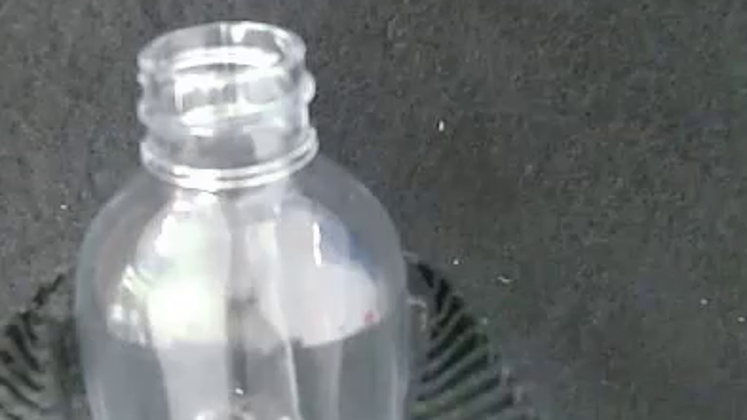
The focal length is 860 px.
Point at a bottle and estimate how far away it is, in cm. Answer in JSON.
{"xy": [240, 303], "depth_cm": 10.4}
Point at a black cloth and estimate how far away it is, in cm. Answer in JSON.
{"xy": [607, 69], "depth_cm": 15.1}
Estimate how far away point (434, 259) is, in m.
0.16
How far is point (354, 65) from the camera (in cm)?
15.1
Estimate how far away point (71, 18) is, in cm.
15.0
